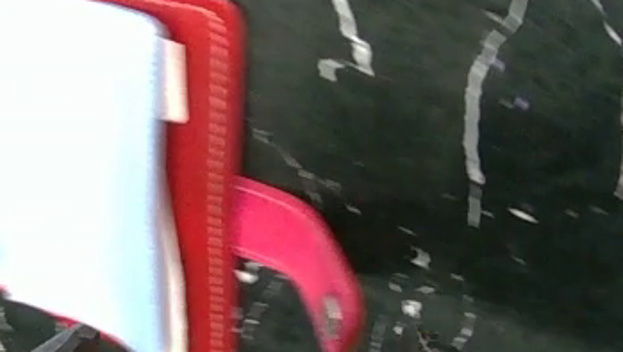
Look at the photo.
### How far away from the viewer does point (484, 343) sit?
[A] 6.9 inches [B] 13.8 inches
A

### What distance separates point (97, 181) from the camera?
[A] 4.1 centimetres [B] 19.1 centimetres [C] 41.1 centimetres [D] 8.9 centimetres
B

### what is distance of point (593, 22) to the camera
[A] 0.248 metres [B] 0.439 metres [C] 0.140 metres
C

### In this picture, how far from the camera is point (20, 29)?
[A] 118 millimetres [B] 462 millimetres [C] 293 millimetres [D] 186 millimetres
D

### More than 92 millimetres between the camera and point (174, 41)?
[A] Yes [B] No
A

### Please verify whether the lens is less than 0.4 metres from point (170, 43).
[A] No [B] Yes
B

